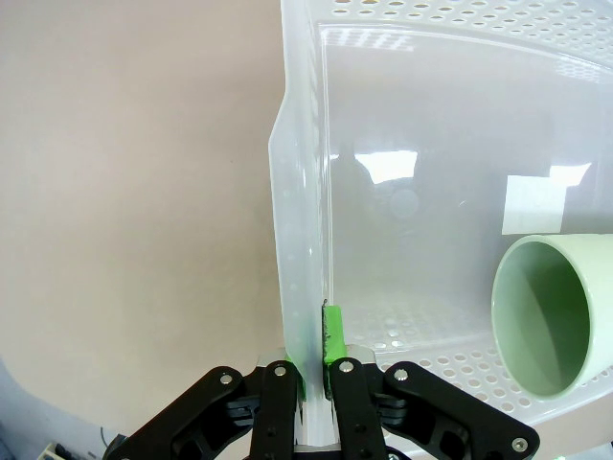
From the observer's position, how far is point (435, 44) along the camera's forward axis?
167 mm

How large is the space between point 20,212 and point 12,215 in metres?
0.016

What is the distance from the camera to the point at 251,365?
263mm

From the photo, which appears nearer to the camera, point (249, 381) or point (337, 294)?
point (249, 381)

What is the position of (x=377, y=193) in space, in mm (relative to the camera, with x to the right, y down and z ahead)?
(41, -24, 197)

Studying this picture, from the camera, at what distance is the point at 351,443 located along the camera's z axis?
0.245ft

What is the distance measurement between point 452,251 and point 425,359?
77 mm

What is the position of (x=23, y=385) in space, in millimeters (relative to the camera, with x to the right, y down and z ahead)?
(-414, 221, 350)

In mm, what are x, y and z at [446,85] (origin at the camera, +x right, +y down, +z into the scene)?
(80, -85, 174)

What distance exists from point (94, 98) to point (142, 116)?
0.048m

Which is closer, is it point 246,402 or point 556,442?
point 246,402

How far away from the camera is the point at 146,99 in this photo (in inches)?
8.04

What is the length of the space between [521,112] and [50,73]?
13.54 inches

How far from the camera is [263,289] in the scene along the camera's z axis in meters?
0.238

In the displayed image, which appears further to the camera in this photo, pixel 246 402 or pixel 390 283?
pixel 390 283

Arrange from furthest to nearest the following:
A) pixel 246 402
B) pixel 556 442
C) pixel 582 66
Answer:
pixel 556 442
pixel 582 66
pixel 246 402

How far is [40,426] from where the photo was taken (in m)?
0.386

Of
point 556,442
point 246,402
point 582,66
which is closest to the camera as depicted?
point 246,402

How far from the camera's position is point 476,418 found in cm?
7.6

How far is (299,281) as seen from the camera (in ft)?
0.351

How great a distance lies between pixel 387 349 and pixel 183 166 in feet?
0.611

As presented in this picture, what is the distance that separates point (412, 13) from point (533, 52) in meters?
0.083

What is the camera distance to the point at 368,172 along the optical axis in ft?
0.636
